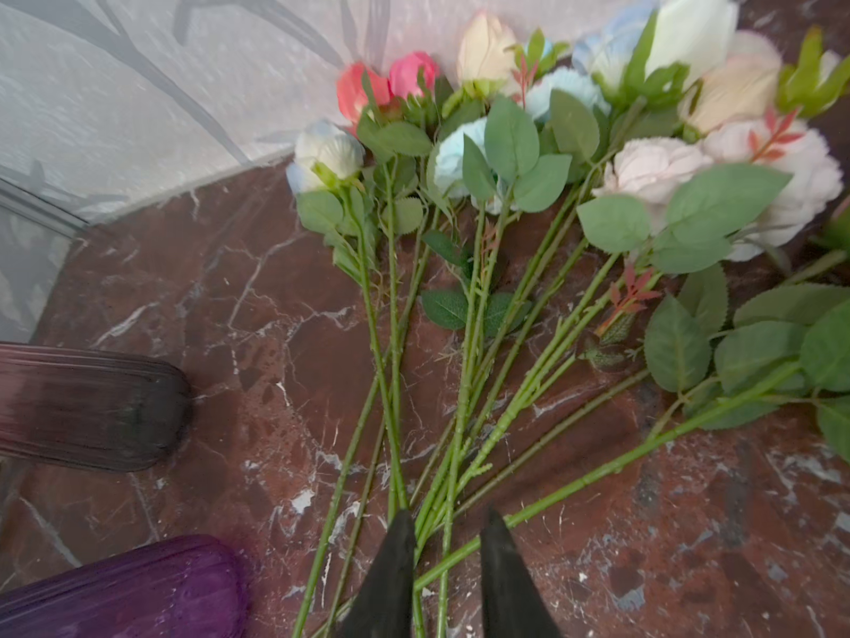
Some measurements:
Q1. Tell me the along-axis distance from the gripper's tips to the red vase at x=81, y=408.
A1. It's 17 centimetres.

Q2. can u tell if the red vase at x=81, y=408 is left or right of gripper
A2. Left, no doubt.

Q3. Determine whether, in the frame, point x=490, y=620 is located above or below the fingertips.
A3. In the frame, point x=490, y=620 is below the fingertips.

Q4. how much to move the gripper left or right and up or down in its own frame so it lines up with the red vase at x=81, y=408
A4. You'd move 29 centimetres left and 10 centimetres down.

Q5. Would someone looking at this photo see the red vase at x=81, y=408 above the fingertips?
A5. Yes.

